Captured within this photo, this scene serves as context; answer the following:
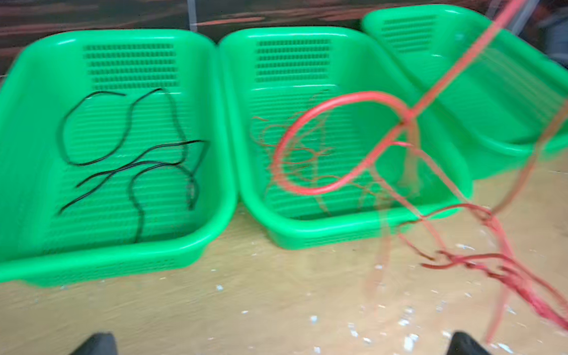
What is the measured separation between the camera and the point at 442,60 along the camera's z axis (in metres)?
0.726

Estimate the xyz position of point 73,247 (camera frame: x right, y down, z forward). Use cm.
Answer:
(-24.3, 7.4, 39.0)

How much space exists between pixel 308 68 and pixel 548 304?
1.502 ft

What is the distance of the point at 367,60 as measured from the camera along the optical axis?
56.6 centimetres

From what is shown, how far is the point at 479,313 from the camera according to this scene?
40.0 cm

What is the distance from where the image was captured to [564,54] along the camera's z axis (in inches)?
6.48

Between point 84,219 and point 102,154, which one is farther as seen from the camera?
point 102,154

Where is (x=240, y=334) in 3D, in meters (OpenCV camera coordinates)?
(-0.046, 0.150, 0.359)

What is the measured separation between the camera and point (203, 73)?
0.517m

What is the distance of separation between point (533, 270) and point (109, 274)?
1.658 ft

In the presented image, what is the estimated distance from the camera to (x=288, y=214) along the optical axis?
446 millimetres

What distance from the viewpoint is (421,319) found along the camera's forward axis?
0.389 m

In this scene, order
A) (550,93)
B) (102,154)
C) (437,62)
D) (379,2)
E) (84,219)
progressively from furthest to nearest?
(437,62) → (379,2) → (550,93) → (102,154) → (84,219)

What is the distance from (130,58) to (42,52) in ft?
0.385

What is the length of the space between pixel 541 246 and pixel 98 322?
543mm

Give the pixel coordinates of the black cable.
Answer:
(63,143)

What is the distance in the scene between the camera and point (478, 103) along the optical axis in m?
0.648

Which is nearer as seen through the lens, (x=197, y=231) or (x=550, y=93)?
(x=197, y=231)
